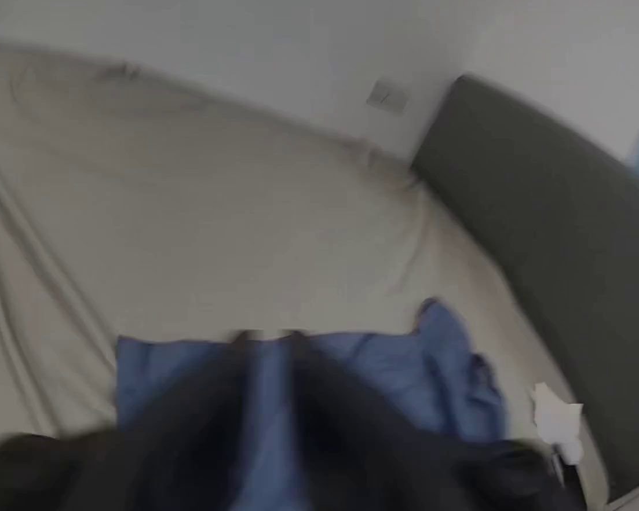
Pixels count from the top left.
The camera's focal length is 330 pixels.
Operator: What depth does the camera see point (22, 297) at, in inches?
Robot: 11.1
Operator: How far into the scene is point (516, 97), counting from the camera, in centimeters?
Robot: 94.8
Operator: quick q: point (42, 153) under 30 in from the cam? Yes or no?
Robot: Yes.
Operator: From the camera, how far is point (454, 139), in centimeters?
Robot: 121.5
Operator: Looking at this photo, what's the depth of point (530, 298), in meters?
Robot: 0.833
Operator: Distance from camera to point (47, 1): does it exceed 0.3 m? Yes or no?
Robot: Yes.
